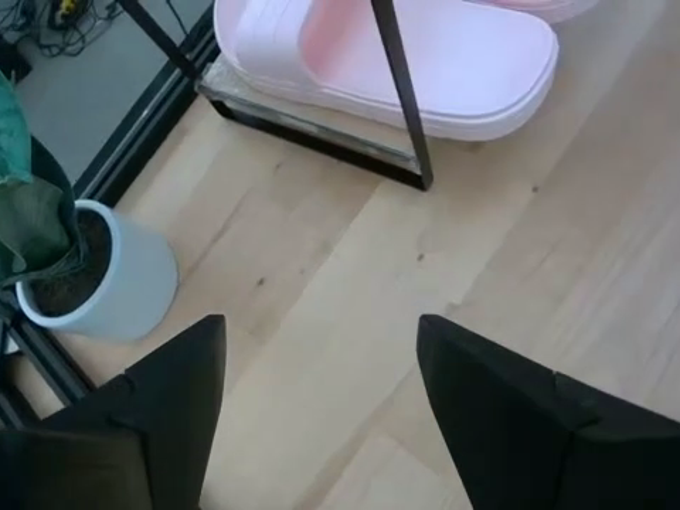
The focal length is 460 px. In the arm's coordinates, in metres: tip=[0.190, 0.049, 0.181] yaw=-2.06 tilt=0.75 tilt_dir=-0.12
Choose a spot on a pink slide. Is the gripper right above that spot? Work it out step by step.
Pink slide: pixel (422, 50)
Going straight down, the gripper lands at: (405, 390)
Offset right in the picture ≈ 0.035 m
Offset up in the picture ≈ 0.196 m
Picture right, in the arm's axes = (cos(yaw), sin(yaw)) = (cos(-2.06), sin(-2.06)) = (-0.470, -0.883)
Picture up, in the arm's axes = (-sin(yaw), cos(yaw)) = (0.883, -0.470)
Move = offset right × picture right + offset up × picture up = 0.035 × (-0.470, -0.883) + 0.196 × (0.883, -0.470) = (0.157, -0.123) m
Target = tip + move = (0.190, 0.049) + (0.157, -0.123) = (0.347, -0.074) m
Distance to move = √(0.157² + (-0.123)²) = 0.199 m
Lined up (within 0.02 m)? 0.199 ≥ 0.02, so no
